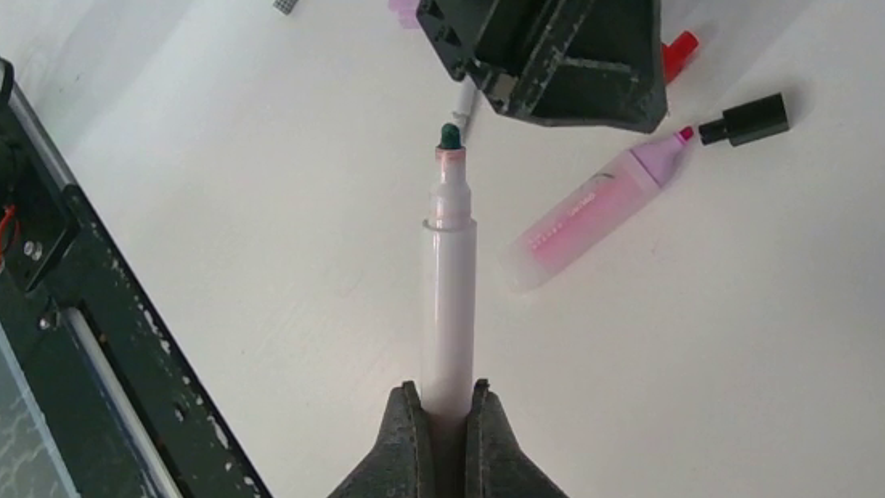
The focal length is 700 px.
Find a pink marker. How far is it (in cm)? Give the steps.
Pixel: (627, 183)
Edge pixels: (510, 278), (691, 132)
Span in pixels = √((691 - 510)² + (278 - 132)²) = 233 px
Physical span ≈ 10.1 cm
Distance from the camera = focal length · physical span / span in pixels = 700 · 10.1 / 233 = 30.3 cm
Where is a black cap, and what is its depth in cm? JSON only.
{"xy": [750, 122], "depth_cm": 27.7}
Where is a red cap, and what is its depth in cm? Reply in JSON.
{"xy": [688, 47], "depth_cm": 29.6}
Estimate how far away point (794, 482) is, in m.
0.260
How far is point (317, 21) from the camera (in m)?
0.412
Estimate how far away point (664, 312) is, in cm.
29.2
